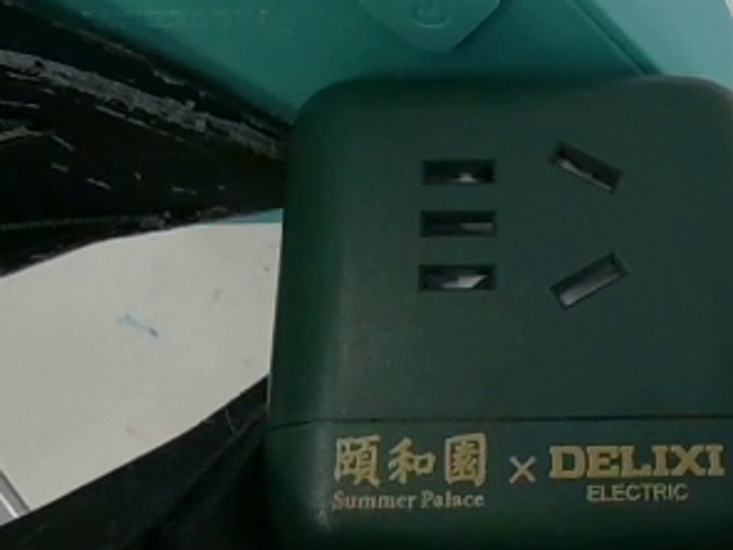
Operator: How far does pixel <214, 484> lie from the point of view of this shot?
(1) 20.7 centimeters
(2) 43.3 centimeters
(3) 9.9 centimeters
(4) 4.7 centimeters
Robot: (3)
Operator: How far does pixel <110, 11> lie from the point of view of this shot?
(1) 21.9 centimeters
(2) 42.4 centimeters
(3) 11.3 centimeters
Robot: (3)
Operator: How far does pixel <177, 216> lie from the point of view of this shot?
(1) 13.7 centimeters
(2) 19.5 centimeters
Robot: (1)
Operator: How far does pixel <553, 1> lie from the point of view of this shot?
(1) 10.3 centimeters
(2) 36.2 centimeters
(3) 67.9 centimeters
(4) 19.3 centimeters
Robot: (1)
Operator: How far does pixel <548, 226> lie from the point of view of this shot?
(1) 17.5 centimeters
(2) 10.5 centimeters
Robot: (2)
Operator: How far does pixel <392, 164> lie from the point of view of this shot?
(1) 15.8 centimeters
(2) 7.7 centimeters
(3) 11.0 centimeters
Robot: (3)
